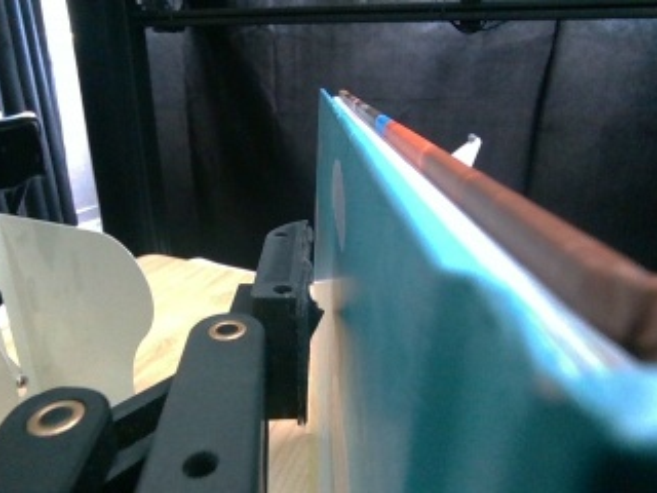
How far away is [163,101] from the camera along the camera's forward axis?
1.466 m

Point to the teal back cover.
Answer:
(448, 339)

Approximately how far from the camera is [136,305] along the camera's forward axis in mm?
277

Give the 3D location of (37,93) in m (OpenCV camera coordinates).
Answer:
(-1.352, -0.712, 2.009)

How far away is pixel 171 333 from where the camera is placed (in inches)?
18.74

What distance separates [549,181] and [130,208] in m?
1.243

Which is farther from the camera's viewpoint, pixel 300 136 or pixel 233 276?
pixel 300 136

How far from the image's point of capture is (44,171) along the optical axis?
1076 mm

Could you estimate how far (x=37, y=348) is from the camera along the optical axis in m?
0.335

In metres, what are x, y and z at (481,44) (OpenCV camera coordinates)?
(0.366, -0.485, 1.080)

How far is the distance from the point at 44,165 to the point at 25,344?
0.908 metres

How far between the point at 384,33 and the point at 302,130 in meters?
0.354

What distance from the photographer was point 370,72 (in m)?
1.214

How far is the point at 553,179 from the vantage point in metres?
1.102

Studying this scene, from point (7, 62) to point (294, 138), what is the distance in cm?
144.6

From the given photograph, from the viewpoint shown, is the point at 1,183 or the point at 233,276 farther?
the point at 1,183

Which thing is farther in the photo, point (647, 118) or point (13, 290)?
point (647, 118)

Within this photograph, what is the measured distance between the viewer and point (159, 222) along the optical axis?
4.992 ft
